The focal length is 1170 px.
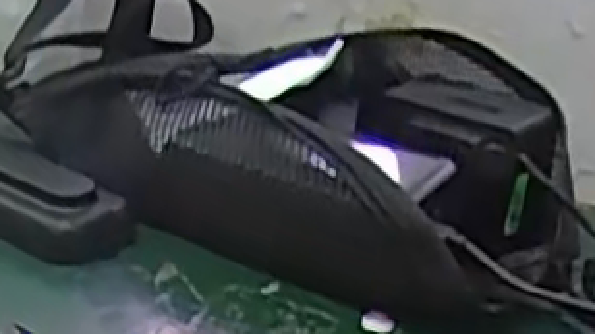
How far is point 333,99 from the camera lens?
1.879 feet

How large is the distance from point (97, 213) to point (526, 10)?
255 millimetres

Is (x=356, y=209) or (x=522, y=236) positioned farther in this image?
(x=522, y=236)

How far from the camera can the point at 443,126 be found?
1.778 feet

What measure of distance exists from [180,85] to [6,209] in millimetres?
104

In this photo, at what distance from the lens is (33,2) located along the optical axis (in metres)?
0.63

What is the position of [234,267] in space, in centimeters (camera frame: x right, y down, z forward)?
(-2.9, 4.6, 53.2)

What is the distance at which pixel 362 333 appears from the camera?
1.640 ft

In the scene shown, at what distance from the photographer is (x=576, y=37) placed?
2.047 feet

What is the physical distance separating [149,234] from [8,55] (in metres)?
0.13

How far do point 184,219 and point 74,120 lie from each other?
0.299 feet

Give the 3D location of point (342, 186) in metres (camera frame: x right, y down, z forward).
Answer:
(0.019, 0.008, 0.495)

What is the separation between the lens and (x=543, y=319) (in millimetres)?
475

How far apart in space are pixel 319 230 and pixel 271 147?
48mm

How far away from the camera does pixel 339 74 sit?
602 mm

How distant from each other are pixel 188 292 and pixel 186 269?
21 millimetres

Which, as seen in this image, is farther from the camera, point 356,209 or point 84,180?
point 84,180

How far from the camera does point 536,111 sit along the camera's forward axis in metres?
0.54

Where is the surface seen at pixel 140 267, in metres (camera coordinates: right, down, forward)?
(-0.072, 0.046, 0.530)

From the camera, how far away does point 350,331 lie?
499 millimetres
